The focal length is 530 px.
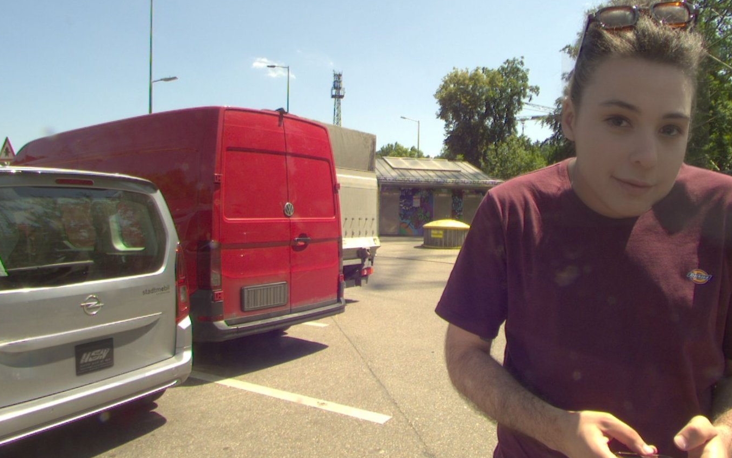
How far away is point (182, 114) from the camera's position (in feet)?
17.3

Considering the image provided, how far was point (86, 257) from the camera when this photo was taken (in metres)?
3.30

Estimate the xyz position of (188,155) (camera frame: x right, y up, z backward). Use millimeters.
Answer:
(-1803, 679, -5133)

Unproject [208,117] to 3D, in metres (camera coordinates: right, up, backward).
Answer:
(-1.59, 1.02, -5.06)

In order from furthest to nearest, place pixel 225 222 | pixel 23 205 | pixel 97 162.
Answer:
1. pixel 97 162
2. pixel 225 222
3. pixel 23 205

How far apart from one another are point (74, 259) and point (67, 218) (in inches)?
9.7

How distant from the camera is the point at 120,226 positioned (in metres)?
3.53

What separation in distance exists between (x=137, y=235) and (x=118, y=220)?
6.6 inches

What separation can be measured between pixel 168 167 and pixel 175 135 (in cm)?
31

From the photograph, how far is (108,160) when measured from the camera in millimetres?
6012

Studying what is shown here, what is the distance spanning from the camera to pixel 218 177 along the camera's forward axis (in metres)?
4.87

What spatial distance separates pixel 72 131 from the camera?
6668 mm

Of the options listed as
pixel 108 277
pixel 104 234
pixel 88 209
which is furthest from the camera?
pixel 104 234

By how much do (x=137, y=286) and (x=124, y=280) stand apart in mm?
105

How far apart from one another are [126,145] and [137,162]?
328mm

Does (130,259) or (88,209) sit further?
(88,209)

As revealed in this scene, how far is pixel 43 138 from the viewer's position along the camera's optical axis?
7.09 m

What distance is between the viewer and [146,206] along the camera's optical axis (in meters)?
3.78

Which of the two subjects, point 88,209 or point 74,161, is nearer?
point 88,209

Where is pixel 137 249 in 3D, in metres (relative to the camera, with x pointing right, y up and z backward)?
(-1.63, -0.14, -3.67)

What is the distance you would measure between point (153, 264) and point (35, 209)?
0.81 meters

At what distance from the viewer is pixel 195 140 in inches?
200
